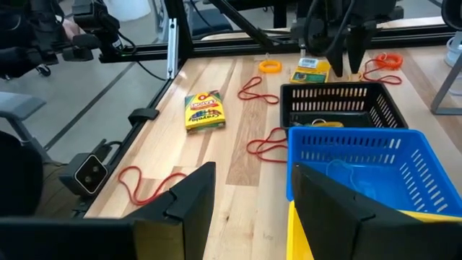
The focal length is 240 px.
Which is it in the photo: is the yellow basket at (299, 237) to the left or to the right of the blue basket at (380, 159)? left
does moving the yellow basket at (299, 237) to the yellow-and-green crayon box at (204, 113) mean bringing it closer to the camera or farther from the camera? farther
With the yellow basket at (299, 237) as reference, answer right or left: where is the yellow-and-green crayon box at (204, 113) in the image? left
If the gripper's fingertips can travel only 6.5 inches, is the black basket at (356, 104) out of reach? Yes.
